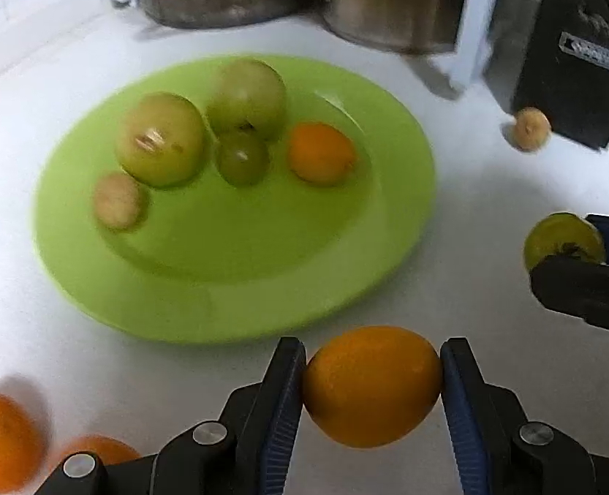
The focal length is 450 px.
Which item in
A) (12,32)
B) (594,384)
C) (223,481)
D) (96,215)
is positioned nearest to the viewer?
(223,481)

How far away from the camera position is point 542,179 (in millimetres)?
251

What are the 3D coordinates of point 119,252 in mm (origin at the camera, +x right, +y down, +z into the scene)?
(-90, 3, 205)

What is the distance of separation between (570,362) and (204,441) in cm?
16.9

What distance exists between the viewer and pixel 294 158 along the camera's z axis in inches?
8.84

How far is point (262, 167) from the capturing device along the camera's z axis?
0.762 ft

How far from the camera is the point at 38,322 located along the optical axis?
19.2cm

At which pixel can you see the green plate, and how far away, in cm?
(261, 281), 19.4 cm

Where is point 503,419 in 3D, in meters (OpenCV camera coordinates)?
(0.039, 0.036, 0.081)

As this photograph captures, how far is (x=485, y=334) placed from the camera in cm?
18.6

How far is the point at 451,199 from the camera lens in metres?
0.240

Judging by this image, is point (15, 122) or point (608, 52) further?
point (15, 122)

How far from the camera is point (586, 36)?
0.228 metres

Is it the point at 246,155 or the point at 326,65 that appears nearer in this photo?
the point at 246,155

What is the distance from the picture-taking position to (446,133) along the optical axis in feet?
0.914

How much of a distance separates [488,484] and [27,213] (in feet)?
0.889

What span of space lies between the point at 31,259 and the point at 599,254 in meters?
0.267

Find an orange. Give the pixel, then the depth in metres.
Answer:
(319, 153), 0.221 metres

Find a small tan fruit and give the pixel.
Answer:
(530,129)

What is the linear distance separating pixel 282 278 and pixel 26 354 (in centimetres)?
13.0
